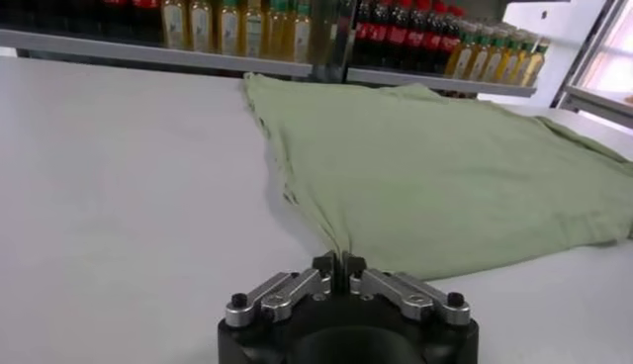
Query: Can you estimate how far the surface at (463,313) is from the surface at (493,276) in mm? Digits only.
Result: 146
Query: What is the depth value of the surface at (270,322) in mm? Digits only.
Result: 161
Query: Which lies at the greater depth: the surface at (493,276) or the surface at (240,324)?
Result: surface at (493,276)
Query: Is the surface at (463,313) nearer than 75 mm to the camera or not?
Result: No.
